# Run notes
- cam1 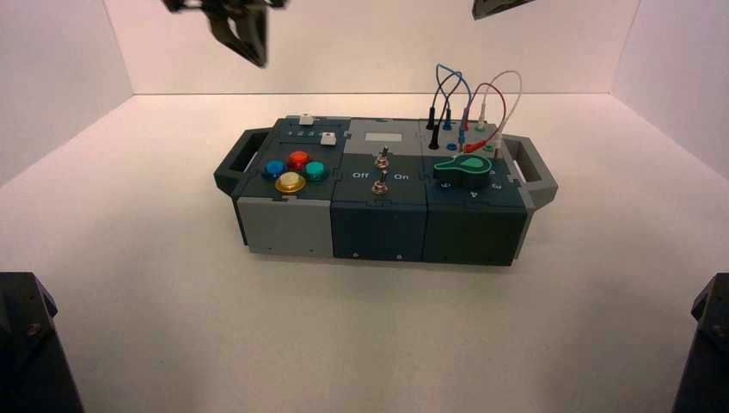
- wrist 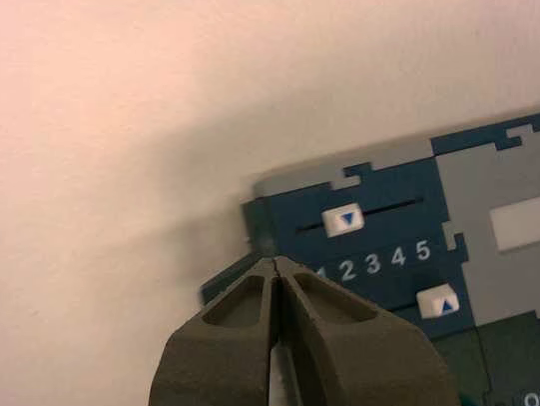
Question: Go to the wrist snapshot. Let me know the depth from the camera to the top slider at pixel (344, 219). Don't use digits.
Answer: Twenty-three centimetres

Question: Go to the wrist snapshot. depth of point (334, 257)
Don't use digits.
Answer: Twenty-four centimetres

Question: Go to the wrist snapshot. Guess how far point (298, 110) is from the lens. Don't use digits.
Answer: Thirty-three centimetres

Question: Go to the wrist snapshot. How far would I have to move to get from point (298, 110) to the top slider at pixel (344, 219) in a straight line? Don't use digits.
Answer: Thirteen centimetres

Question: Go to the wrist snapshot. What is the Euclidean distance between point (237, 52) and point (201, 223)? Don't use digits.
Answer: Thirteen centimetres

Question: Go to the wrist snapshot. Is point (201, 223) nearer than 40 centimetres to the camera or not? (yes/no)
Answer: Yes

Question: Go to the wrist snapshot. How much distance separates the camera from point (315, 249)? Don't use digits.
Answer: Twenty-four centimetres

